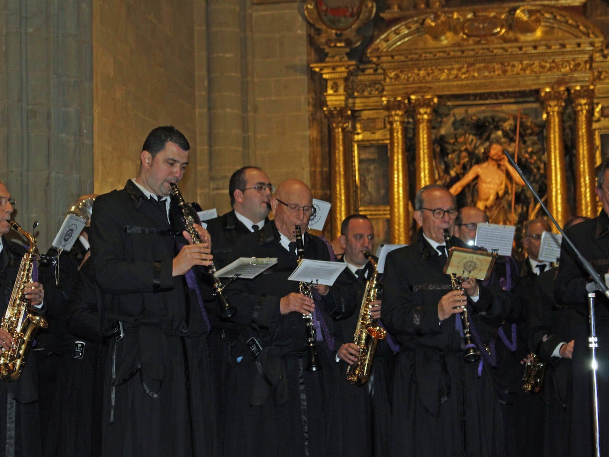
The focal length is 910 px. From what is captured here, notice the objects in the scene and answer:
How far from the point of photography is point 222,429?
5928 mm

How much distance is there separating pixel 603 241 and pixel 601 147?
6.80 metres

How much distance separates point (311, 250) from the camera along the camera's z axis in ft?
19.7

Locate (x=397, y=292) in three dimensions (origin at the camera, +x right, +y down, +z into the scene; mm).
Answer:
(596, 408, 5814)

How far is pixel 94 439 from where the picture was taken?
6734mm

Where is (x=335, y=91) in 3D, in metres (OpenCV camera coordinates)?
(0.44, -1.90, 12.55)

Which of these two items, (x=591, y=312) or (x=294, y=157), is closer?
(x=591, y=312)

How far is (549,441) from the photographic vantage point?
706 cm

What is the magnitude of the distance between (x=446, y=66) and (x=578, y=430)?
24.0ft

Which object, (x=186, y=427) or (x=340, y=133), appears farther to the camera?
(x=340, y=133)

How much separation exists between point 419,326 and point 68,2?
5535mm

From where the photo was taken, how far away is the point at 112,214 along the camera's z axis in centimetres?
496

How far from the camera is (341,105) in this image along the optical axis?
41.0 ft

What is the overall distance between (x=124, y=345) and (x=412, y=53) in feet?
27.1

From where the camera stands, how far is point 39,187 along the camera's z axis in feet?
29.0

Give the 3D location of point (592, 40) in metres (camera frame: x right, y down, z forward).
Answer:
(3.71, -2.42, 11.65)

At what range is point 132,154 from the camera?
34.0 ft

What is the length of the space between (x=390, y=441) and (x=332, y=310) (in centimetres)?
92

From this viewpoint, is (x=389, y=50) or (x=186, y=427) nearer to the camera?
(x=186, y=427)

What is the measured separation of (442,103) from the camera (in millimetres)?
12483

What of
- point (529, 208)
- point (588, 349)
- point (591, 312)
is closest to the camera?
point (591, 312)

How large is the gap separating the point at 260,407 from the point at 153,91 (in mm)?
6554

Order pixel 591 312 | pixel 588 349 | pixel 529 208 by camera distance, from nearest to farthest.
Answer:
pixel 591 312 → pixel 588 349 → pixel 529 208
